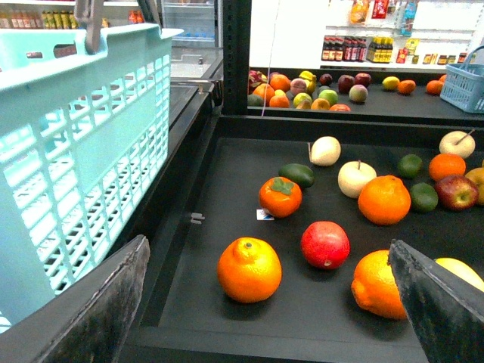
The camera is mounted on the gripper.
width across the red fruit (centimeters): 9
the turquoise basket observed depth (centimeters): 24
d(the red fruit at pixel column 325, row 243, the turquoise basket at pixel column 76, row 150) (centimeters): 40
